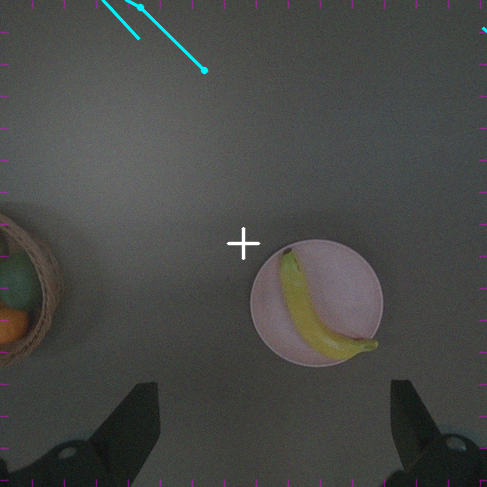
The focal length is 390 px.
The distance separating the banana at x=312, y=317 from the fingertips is four hundred fourteen millimetres.
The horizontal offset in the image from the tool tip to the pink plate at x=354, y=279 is ninety-six millimetres to the right.
